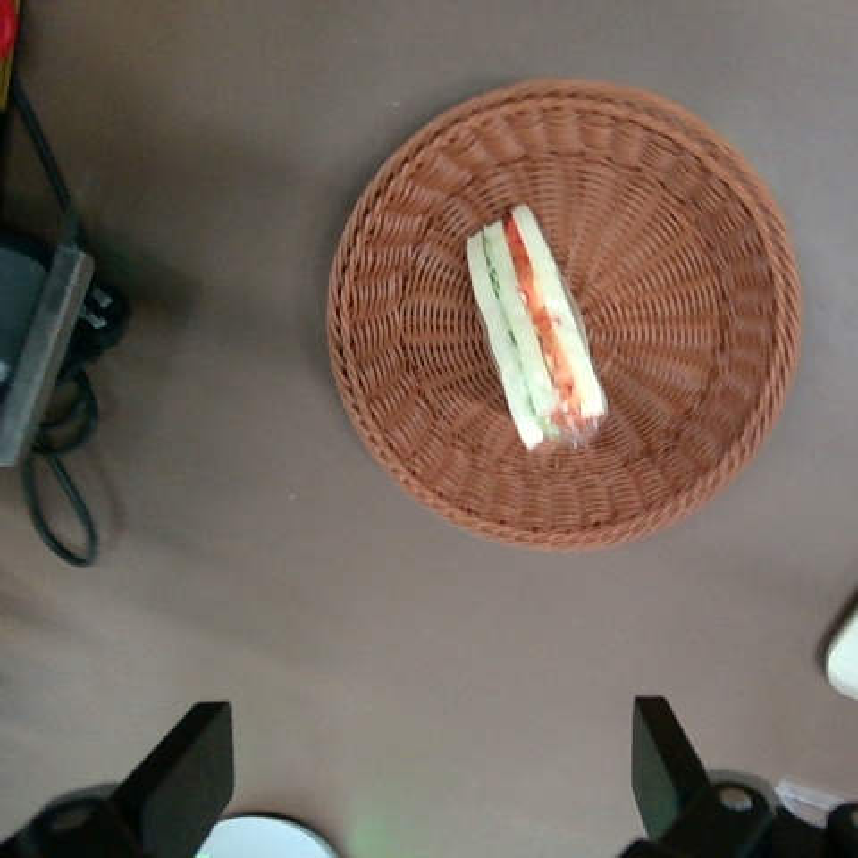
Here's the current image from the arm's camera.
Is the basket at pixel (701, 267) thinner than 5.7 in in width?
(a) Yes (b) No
b

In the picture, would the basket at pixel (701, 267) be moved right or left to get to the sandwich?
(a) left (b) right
a

